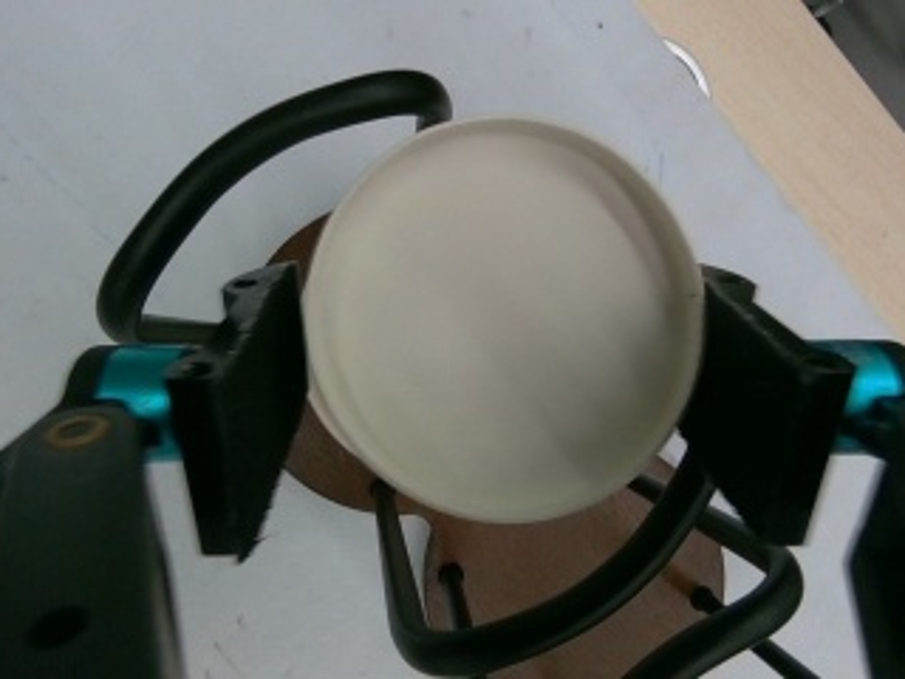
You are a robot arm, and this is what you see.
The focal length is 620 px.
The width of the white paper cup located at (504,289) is 6.0 cm.
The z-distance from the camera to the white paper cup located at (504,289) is 9.5 cm.
